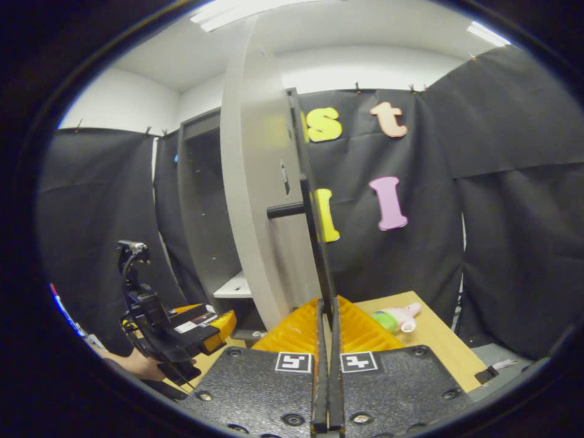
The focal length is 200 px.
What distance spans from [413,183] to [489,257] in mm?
647

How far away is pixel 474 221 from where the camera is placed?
69.1 centimetres

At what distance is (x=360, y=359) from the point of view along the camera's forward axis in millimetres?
56

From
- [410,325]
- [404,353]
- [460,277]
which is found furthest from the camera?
[460,277]

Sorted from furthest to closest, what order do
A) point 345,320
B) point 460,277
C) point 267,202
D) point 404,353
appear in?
1. point 460,277
2. point 267,202
3. point 345,320
4. point 404,353

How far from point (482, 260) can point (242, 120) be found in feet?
3.917

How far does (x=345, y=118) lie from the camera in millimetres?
1083

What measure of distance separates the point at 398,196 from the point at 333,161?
0.427 metres

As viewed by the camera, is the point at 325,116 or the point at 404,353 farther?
the point at 325,116

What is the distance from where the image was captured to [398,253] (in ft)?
2.939

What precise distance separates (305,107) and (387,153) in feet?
2.259

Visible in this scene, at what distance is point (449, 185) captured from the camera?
85.3 cm

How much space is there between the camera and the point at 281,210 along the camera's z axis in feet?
0.509

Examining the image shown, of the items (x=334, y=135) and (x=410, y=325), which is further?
(x=334, y=135)

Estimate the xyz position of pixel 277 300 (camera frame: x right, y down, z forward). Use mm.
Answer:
(-13, 72, 141)

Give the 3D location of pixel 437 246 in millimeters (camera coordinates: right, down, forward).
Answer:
(797, 170, 848)

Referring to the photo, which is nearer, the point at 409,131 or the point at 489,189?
the point at 489,189

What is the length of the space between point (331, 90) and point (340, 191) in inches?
36.54

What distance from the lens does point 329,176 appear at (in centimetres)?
102.9

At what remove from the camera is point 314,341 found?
82 mm

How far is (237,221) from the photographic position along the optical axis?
13.4cm

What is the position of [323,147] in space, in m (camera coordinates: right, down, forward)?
(0.176, -0.483, 1.076)

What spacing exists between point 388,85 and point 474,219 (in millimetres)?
1282
